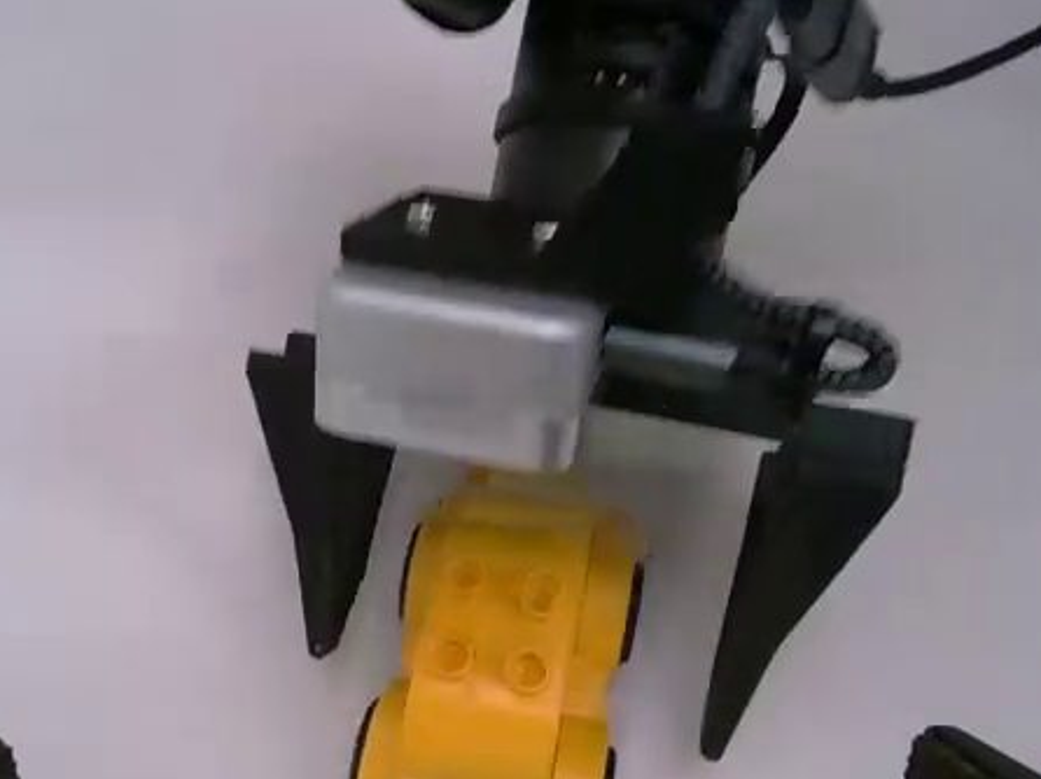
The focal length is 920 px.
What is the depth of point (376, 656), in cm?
25.1
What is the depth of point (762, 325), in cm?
17.6
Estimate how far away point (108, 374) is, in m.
0.299
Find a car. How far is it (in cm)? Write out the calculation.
Pixel: (481, 703)
Endpoints: (401, 651), (607, 704)
Size in the image = sqrt((607 - 401)**2 + (704 - 651)**2) = 213 px
Real size ~ 4.9 cm
Distance from the camera = focal length * real size / size in the image = 920 * 4.9 / 213 = 21.2 cm
